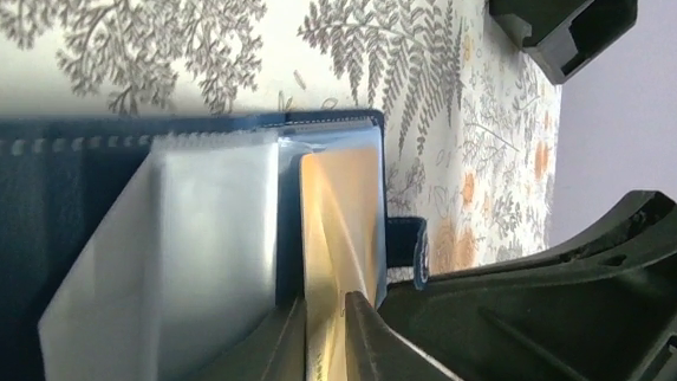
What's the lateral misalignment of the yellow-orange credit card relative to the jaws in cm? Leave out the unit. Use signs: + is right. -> 0.4
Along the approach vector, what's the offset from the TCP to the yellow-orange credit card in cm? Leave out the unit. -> 2.8
